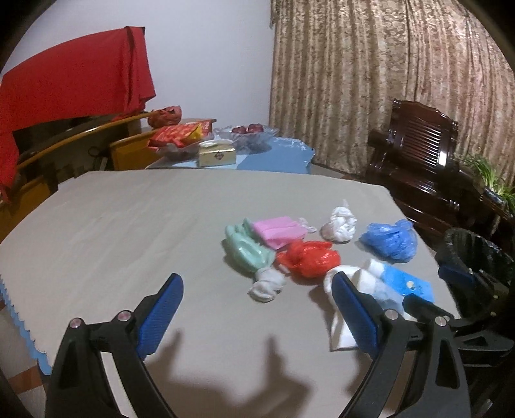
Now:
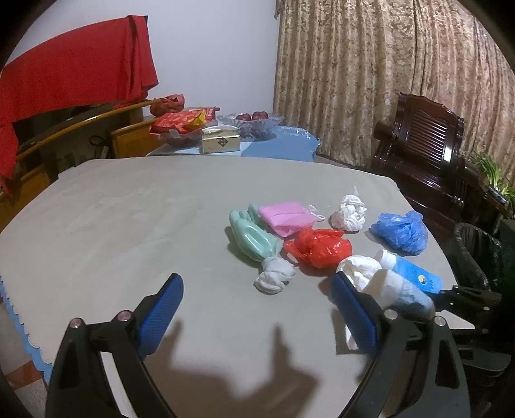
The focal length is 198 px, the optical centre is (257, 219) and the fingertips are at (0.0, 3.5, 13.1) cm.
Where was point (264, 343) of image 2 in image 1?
[258, 351]
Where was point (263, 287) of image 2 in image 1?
[257, 295]
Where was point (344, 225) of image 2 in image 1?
[334, 236]
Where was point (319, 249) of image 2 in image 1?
[308, 260]
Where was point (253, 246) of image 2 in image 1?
[247, 258]
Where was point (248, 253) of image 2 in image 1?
[243, 264]
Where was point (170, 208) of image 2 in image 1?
[169, 222]
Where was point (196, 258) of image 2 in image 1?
[194, 270]
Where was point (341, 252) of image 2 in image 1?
[329, 262]
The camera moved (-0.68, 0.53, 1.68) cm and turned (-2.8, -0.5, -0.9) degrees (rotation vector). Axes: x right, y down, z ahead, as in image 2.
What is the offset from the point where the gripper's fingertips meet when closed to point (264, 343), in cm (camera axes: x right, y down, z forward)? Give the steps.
Match in image 1: (258, 351)
Lens distortion: too large to triangulate
Depth ≈ 15.7 cm
Right of the camera ≈ 0.6 cm
Down from the camera ≈ 11.6 cm
From the fingertips = (right, down, depth) - fingertips = (0.6, 11.6, 15.7) - (0.0, 3.5, 13.1) = (0.6, 8.1, 2.6) cm
Between the fingers? no
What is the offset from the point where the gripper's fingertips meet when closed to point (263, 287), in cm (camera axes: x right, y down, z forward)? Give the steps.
Match in image 1: (257, 295)
Lens distortion: small
Corrected for the turn = (257, 295) rotated by (2.8, 0.5, 0.9) degrees = (258, 284)
Disparity in x = 258 - 263 = -5 px, too small to triangulate
Depth ≈ 19.9 cm
Right of the camera ≈ 0.6 cm
Down from the camera ≈ 7.2 cm
From the fingertips = (right, down, depth) - fingertips = (0.6, 7.2, 19.9) - (0.0, 3.5, 13.1) = (0.6, 3.7, 6.8) cm
Between the fingers? no
